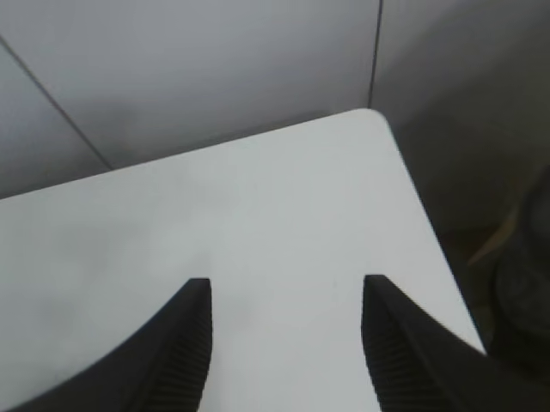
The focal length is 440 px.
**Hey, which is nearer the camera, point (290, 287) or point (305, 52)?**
point (290, 287)

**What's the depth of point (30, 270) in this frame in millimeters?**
439 mm

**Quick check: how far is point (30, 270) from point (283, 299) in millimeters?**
252 mm

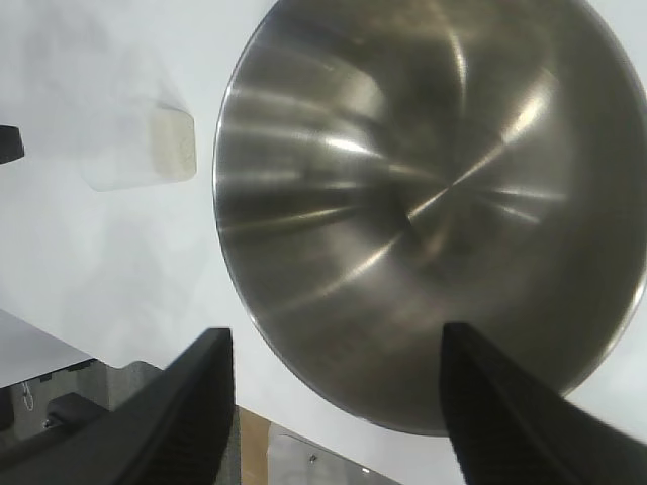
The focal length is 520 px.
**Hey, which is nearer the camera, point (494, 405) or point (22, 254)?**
point (494, 405)

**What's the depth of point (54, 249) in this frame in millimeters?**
493 mm

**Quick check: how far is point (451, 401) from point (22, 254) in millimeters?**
528 mm

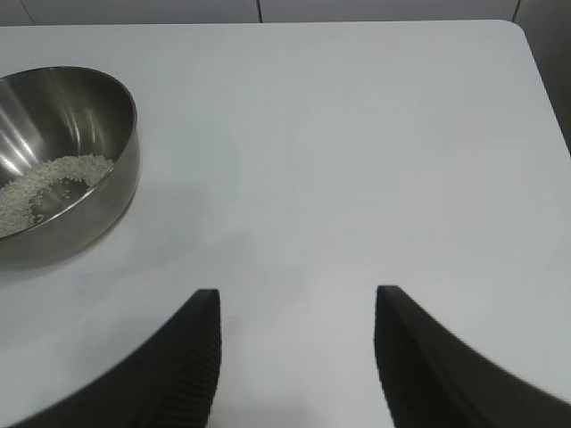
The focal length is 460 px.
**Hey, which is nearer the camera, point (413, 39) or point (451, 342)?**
point (451, 342)

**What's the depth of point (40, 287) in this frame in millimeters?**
356 mm

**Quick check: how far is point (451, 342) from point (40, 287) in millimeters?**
349 mm

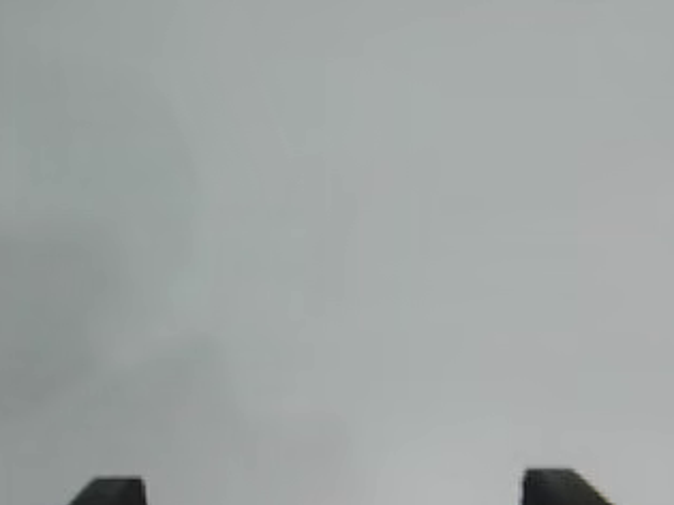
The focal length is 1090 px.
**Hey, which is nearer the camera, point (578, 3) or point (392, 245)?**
point (392, 245)

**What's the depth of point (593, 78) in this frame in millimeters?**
481 mm

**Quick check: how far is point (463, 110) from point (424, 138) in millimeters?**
25 mm

